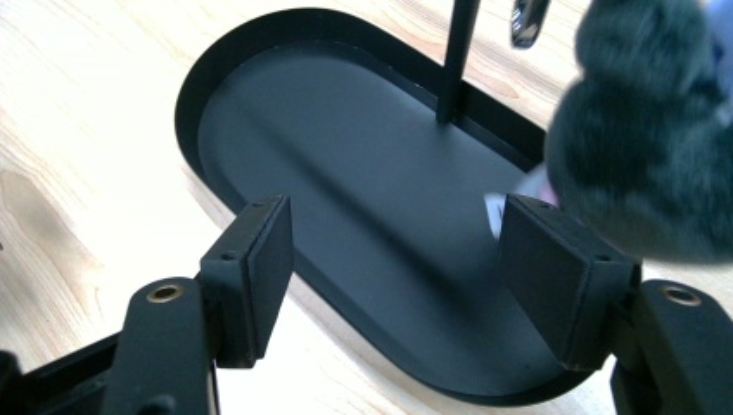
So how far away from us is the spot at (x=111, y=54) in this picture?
Its depth is about 30.3cm.
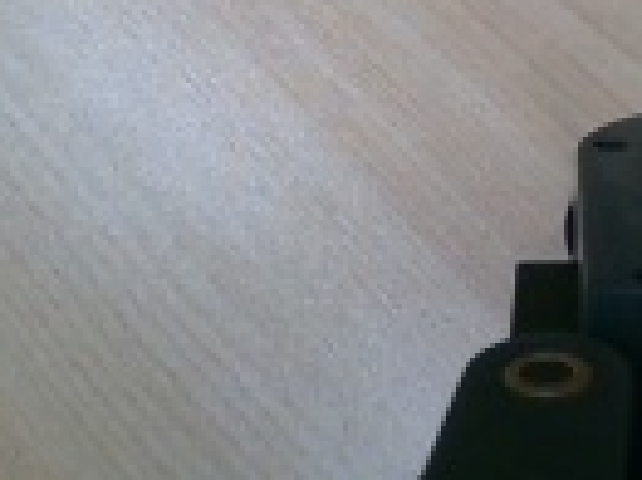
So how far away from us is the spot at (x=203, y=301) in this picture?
Its depth is about 15.5cm.
